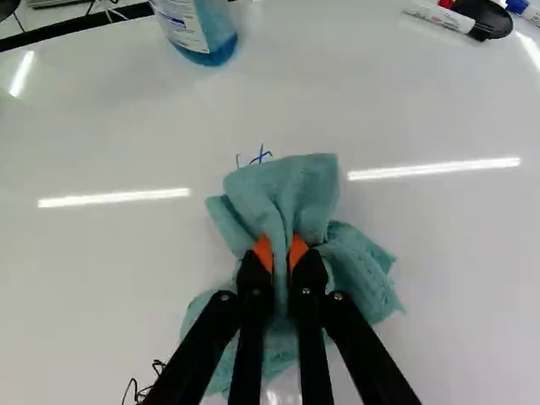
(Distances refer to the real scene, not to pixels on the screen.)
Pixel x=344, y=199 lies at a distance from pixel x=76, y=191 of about 32 centimetres.
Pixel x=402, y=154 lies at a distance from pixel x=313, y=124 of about 11 centimetres.
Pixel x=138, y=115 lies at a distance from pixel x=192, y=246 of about 19 centimetres.
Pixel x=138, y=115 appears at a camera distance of 28 centimetres.
